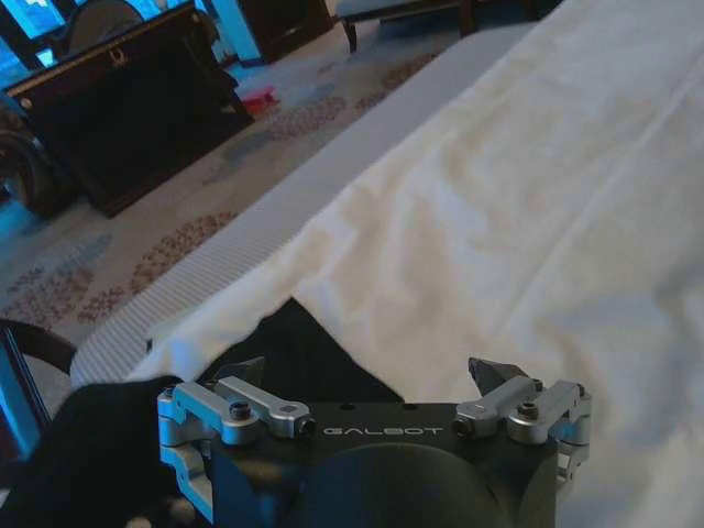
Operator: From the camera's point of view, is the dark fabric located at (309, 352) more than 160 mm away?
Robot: yes
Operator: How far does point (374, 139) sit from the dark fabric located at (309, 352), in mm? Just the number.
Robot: 789
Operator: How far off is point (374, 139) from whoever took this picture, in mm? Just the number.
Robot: 1022
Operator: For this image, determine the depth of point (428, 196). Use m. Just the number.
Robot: 0.433
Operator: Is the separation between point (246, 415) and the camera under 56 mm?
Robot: no
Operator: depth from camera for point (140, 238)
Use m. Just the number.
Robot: 2.217
